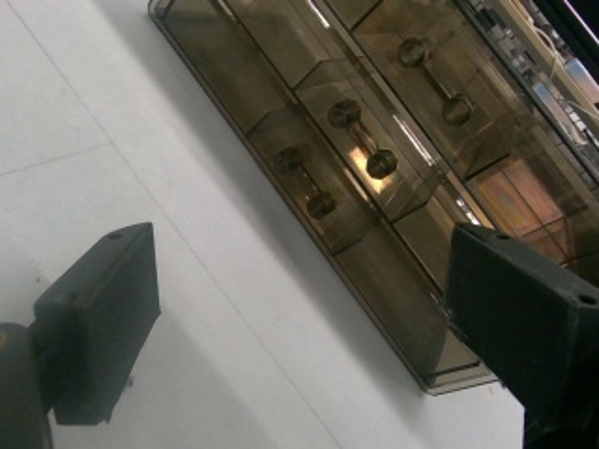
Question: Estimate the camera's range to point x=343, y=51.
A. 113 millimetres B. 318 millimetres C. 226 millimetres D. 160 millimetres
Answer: D

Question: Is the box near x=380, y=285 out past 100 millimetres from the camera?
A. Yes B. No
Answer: A

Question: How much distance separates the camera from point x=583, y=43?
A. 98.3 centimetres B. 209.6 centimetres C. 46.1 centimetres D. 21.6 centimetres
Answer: A

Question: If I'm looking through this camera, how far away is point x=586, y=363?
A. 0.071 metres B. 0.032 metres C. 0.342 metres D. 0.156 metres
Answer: A

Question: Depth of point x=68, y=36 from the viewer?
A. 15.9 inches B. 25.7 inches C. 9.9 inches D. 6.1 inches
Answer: D

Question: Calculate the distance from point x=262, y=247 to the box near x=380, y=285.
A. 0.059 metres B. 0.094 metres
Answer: A

